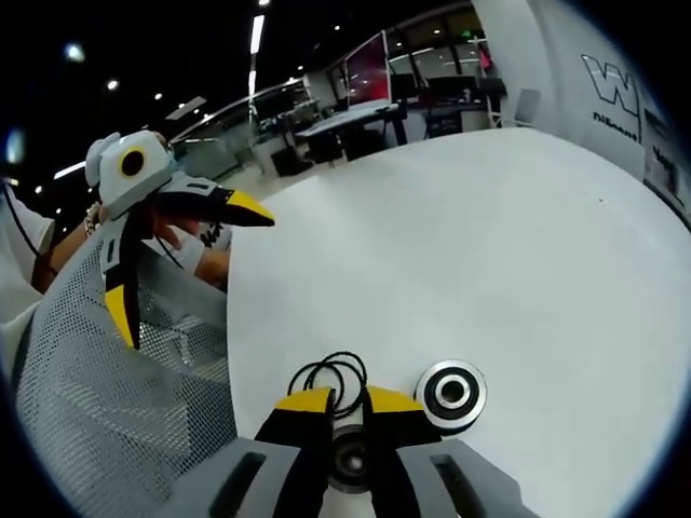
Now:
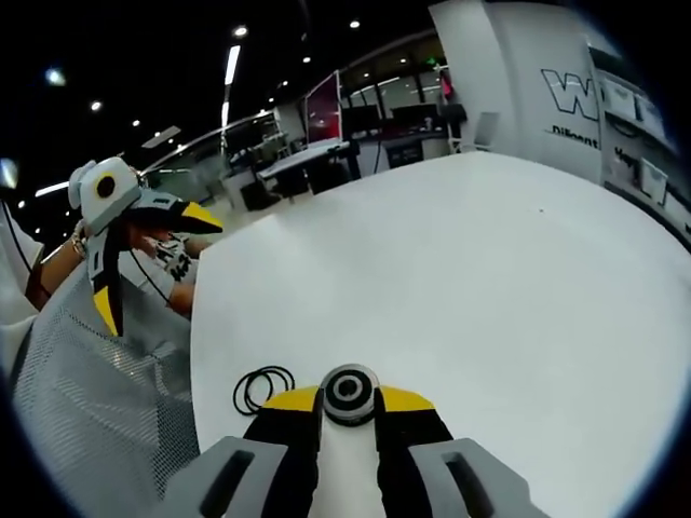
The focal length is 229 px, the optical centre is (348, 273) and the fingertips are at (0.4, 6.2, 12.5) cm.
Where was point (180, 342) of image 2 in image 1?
[212, 319]
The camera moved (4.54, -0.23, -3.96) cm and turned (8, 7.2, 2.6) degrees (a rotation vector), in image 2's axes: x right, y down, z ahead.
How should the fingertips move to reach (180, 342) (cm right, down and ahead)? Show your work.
Match in image 1: (212, 319)
Lens distortion: too large to triangulate
Estimated depth: about 23.9 cm
Right of the camera: about -22.7 cm
Down from the camera: about 9.3 cm
From the fingertips = (right, down, depth) - fingertips = (-22.7, 9.3, 23.9) - (0.4, 6.2, 12.5) = (-23.1, 3.1, 11.4) cm
Would the fingertips close on that exact spot? no
